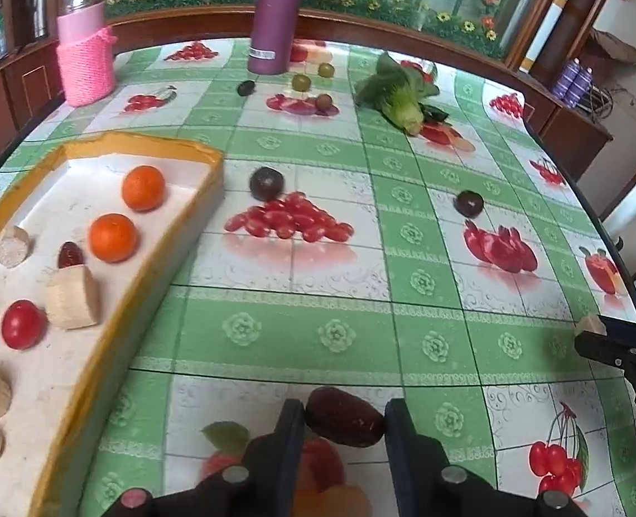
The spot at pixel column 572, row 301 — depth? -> 27.0 centimetres.
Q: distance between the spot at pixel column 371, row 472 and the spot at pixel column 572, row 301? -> 26.5 centimetres.
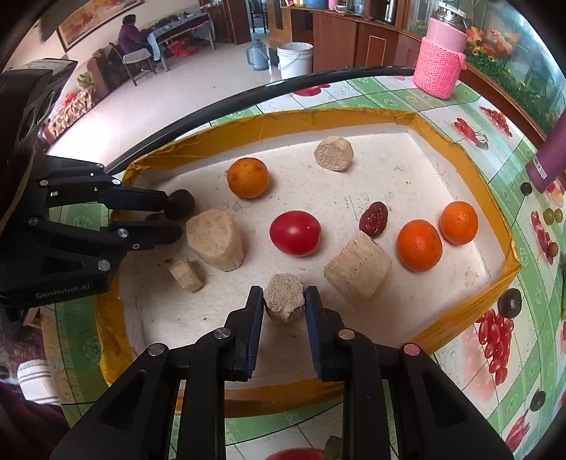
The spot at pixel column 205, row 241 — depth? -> 12.4 centimetres.
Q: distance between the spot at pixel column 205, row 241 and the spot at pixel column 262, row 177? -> 6.3 centimetres.
